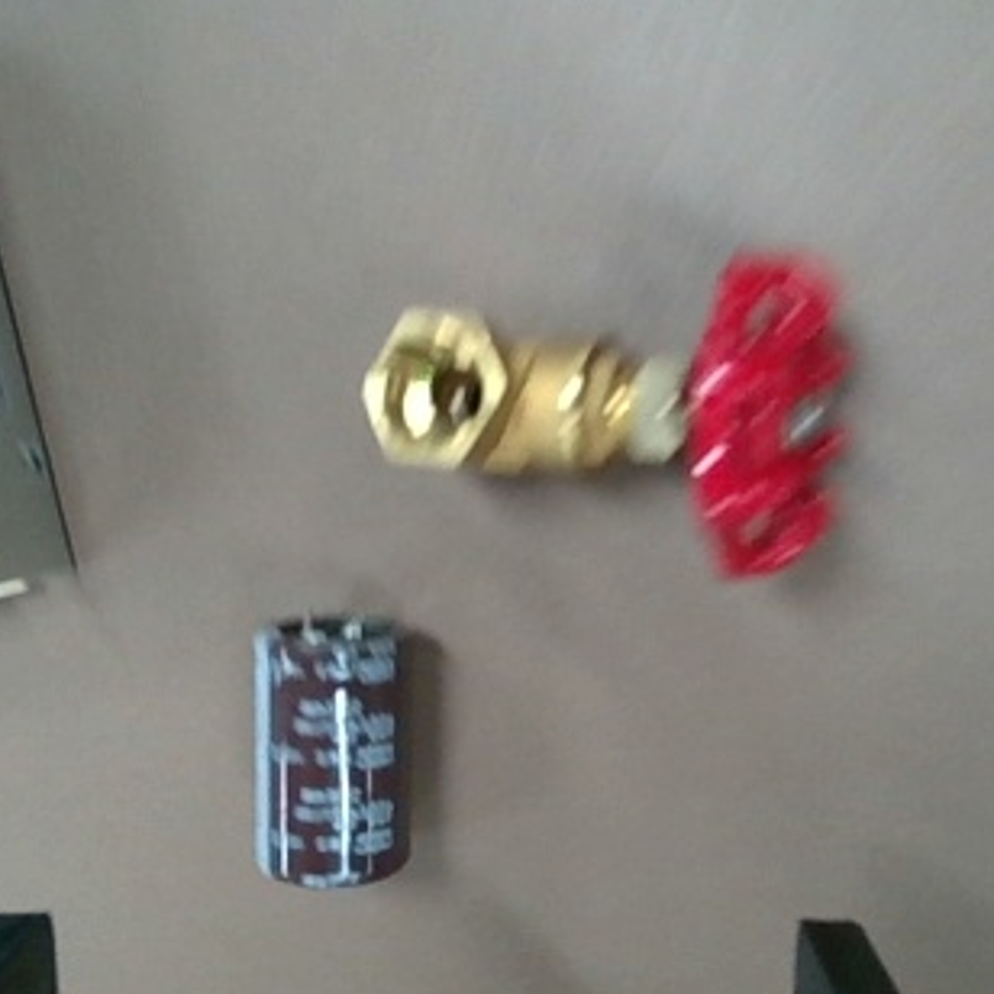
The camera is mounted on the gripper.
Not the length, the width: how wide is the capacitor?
About 29mm.

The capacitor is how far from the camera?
Roughly 235mm.

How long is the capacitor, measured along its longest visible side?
51mm or so.

